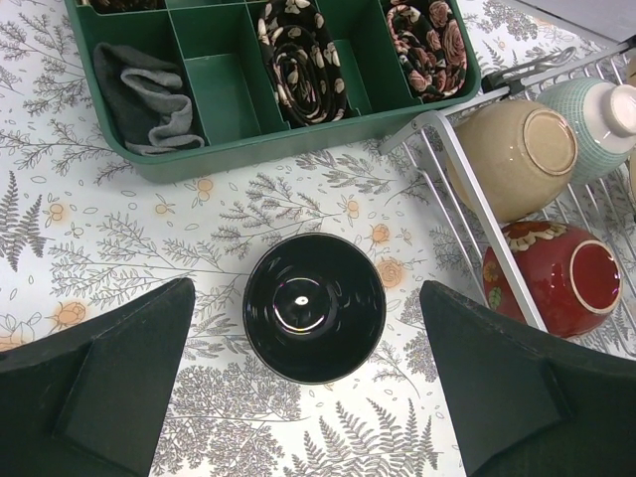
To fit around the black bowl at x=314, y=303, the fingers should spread 0.11 m.
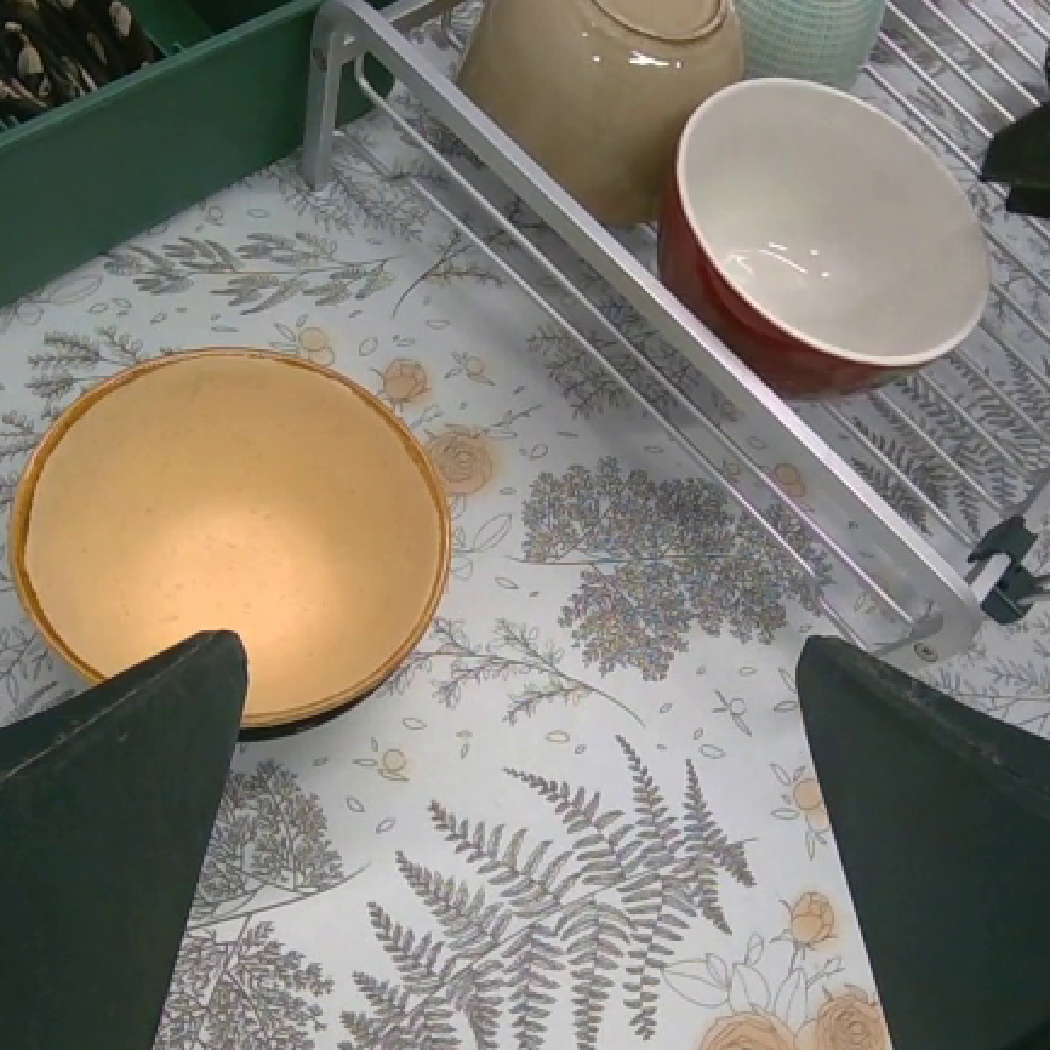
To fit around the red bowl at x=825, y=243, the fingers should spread 0.11 m.
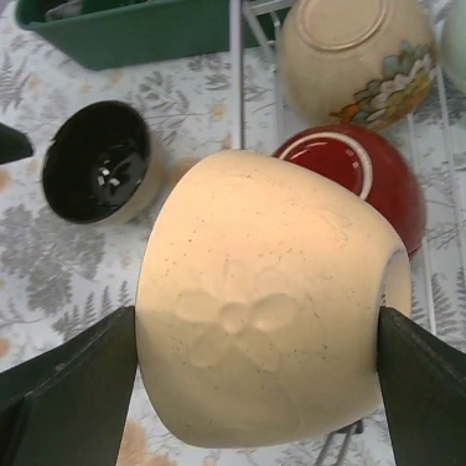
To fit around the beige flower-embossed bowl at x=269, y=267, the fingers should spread 0.07 m.
